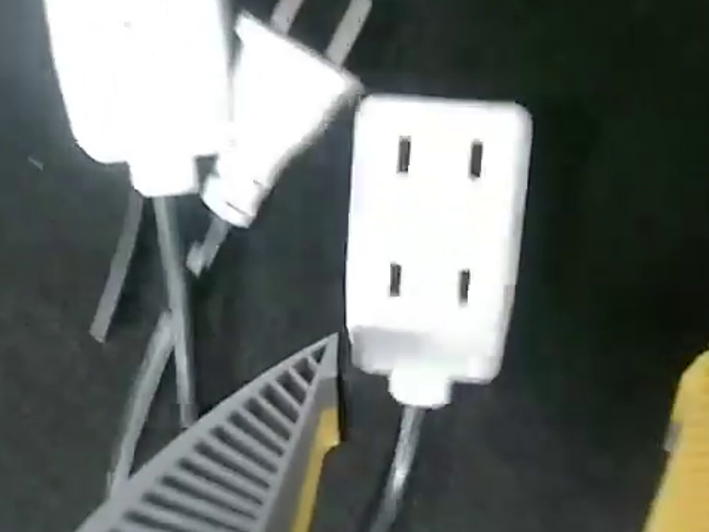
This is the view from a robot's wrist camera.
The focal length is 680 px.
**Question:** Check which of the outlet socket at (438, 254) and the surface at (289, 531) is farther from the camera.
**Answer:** The outlet socket at (438, 254).

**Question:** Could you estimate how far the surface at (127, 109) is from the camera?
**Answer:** About 5.1 in.

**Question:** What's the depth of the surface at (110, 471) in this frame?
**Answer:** About 6.6 in.

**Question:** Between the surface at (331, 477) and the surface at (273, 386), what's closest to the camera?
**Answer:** The surface at (273, 386).

